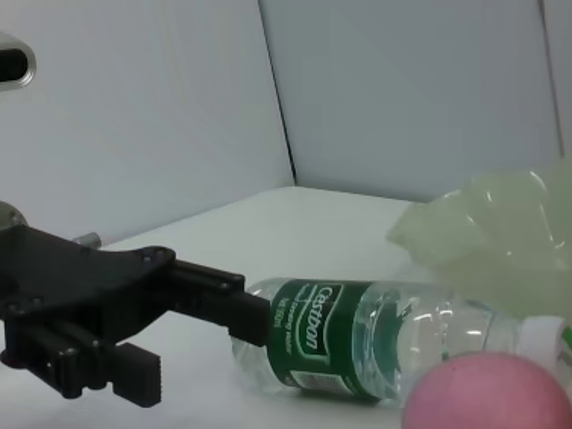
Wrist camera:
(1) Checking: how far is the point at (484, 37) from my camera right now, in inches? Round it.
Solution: 28 in, roughly.
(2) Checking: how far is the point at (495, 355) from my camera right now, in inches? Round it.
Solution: 15 in, roughly.
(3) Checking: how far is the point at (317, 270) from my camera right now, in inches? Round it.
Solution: 28 in, roughly.
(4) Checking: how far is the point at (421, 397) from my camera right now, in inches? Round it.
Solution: 15 in, roughly.
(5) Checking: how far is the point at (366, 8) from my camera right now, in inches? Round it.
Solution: 33 in, roughly.
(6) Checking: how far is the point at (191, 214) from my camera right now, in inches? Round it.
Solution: 39 in, roughly.
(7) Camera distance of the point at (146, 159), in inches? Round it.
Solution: Around 37 in.
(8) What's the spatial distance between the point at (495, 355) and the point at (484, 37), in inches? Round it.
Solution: Somewhere around 16 in.
